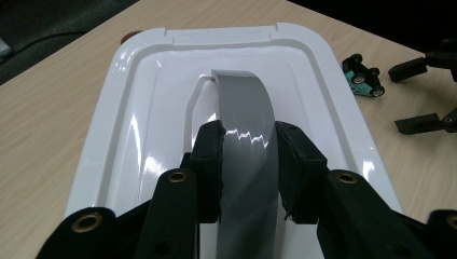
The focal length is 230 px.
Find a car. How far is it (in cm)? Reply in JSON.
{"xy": [360, 76], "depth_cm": 29.2}
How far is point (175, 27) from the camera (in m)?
0.41
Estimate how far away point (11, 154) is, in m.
0.28
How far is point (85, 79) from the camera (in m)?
0.35
